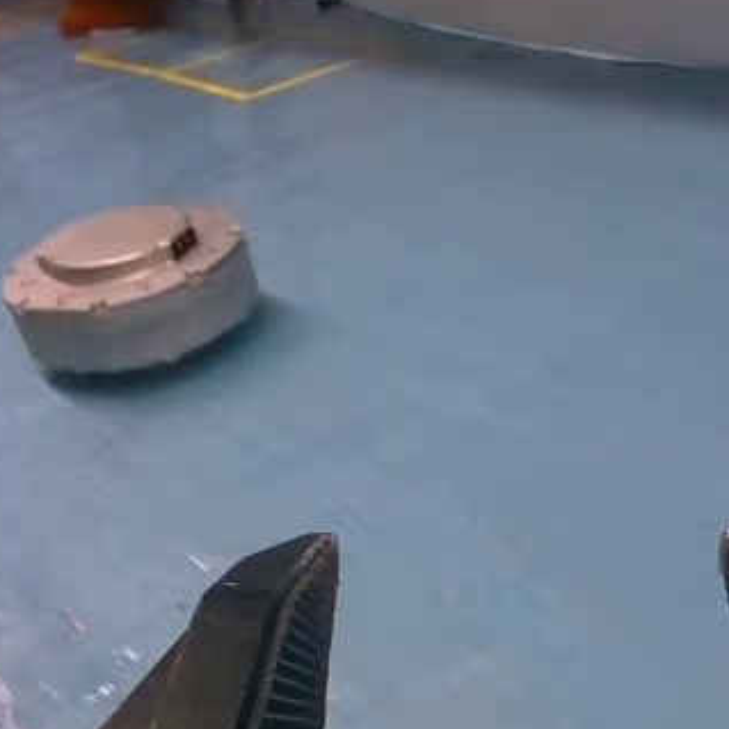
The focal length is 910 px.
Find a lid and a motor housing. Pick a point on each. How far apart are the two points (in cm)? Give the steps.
Lid: pixel (117, 245), depth ≈ 38.4 cm
Motor housing: pixel (129, 293), depth ≈ 36.8 cm
Offset across the image ≈ 2.6 cm
Depth offset = 38.4 - 36.8 = 1.6 cm
Distance = √(offset across the image² + depth offset²) = √(2.6² + 1.6²) = 3.1 cm
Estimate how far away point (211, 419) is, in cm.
36.5
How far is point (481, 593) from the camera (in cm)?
27.0
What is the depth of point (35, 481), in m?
0.344
